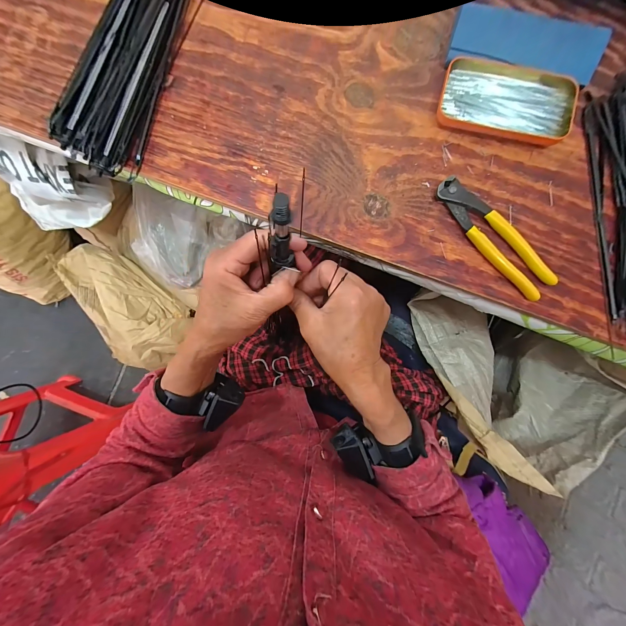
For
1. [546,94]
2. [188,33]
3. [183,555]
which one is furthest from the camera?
[188,33]

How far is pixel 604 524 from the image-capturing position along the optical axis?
0.616 m

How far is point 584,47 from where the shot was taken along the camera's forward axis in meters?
0.293

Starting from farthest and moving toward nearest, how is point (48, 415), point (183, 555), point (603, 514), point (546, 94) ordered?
point (48, 415) → point (603, 514) → point (546, 94) → point (183, 555)

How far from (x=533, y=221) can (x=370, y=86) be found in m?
0.251

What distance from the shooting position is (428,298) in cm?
51.7

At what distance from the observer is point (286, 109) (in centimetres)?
33.1

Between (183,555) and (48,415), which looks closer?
(183,555)

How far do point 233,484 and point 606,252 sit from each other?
0.457 metres

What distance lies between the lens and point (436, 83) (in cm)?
32.5

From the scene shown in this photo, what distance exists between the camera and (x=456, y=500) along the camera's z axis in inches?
11.44

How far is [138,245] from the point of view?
2.215 ft

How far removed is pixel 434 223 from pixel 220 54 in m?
0.335

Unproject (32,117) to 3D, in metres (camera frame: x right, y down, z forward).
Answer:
(-0.353, -0.246, 0.342)

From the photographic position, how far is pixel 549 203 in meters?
0.315

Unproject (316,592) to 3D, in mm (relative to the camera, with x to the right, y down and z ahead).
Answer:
(2, 173, 169)

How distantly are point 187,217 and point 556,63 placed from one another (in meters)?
0.626

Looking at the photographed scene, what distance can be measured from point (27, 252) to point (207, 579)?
3.730 feet

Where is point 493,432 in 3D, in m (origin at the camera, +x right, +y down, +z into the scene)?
(0.273, 0.181, 0.411)

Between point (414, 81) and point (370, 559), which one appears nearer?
point (370, 559)

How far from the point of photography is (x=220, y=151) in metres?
0.332

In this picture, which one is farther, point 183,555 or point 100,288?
point 100,288

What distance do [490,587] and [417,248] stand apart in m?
0.323
